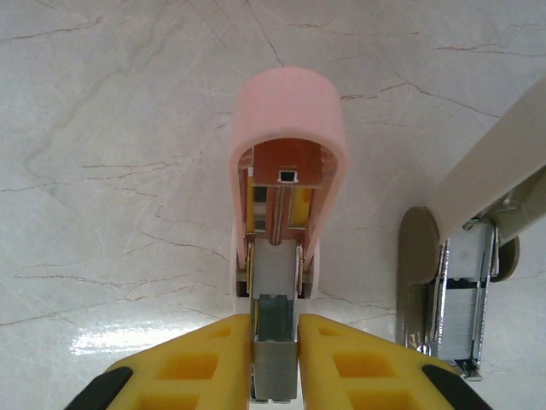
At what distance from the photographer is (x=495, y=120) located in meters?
0.122

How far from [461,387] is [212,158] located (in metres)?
0.097

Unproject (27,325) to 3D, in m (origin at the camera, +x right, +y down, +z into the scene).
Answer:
(-0.092, 0.046, 0.126)

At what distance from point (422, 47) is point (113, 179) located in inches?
4.80

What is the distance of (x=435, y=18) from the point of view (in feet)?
0.390

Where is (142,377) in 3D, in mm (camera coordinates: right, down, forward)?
(-23, 31, 60)

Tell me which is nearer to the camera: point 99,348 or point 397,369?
point 397,369

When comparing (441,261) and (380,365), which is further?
(441,261)

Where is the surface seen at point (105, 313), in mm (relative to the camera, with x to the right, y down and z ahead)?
(-62, 41, 127)

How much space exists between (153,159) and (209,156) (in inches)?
0.80

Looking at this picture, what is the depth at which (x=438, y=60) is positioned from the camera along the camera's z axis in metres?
0.120

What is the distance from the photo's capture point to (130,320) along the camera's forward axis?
0.417 feet

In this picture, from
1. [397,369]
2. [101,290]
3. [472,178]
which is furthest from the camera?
[101,290]

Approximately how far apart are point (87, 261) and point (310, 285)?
0.084 meters

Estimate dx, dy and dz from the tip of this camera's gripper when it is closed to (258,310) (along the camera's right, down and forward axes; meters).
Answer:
(-0.005, -0.003, 0.011)

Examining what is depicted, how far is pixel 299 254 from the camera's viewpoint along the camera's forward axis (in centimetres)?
10.2

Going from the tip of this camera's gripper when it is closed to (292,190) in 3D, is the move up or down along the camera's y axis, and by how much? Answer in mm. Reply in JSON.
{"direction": "up", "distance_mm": 39}

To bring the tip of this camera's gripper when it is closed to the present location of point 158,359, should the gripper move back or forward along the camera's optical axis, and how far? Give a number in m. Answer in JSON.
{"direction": "back", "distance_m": 0.027}

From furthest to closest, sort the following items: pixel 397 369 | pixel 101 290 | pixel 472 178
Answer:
pixel 101 290 > pixel 472 178 > pixel 397 369

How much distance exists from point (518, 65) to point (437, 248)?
78 millimetres

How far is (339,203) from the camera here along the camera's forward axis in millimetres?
124

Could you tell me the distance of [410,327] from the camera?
0.392ft

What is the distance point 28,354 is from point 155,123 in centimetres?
10.1

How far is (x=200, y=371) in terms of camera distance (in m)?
0.071

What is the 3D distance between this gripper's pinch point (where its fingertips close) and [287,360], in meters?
0.013

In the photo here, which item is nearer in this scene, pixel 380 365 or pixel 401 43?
pixel 380 365

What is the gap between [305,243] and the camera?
0.098 metres
